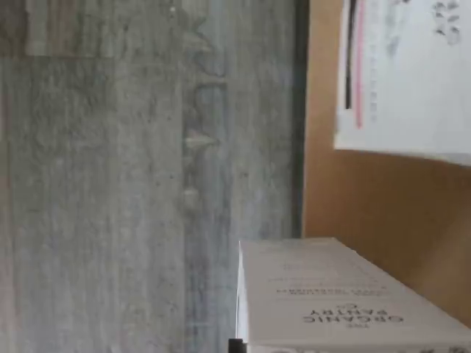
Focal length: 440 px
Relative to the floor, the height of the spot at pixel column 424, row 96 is 212 mm.
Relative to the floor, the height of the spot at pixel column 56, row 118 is 0 mm.
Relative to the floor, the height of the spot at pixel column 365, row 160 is 72 mm.
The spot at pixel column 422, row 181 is 75 mm above the floor.
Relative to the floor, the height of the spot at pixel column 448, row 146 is 231 mm.
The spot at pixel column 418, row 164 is 75 mm above the floor.
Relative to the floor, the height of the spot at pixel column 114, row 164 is 0 mm.
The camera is 380 mm above the floor.
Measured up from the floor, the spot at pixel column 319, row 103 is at 69 mm.
